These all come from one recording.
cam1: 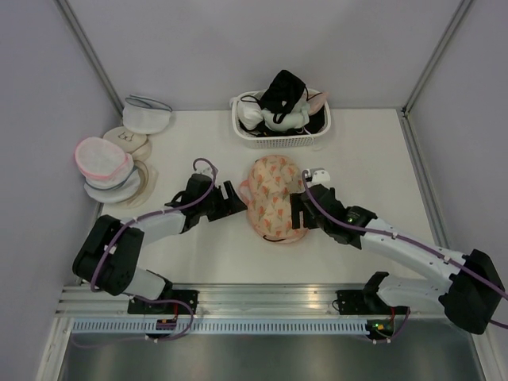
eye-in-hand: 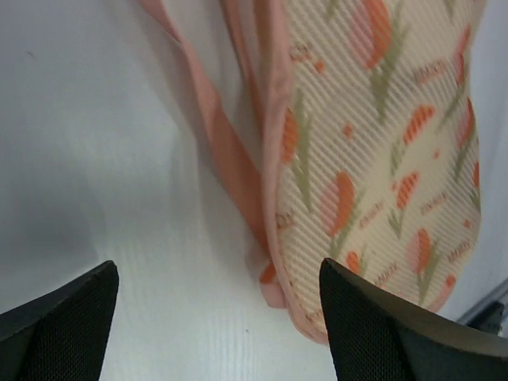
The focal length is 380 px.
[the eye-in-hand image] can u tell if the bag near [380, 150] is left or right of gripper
Going by the photo, right.

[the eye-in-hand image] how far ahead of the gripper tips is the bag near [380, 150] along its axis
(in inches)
The bag near [380, 150] is 2.7 inches ahead.

